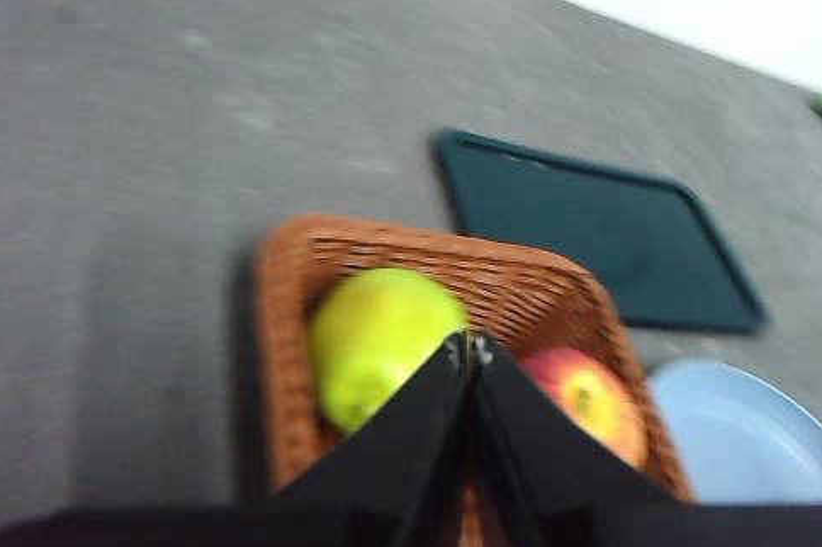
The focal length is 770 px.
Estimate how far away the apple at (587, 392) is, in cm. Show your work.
Actual span ≈ 6.0 cm
Endpoints: (544, 354), (645, 444)
Apparent span = √((645 - 544)² + (444 - 354)²) = 135 px
Distance = focal length · actual span / apparent span = 770 · 6.0 / 135 = 34.2 cm
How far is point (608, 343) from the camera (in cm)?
40.7
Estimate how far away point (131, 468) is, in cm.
30.7
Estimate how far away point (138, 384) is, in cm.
33.2
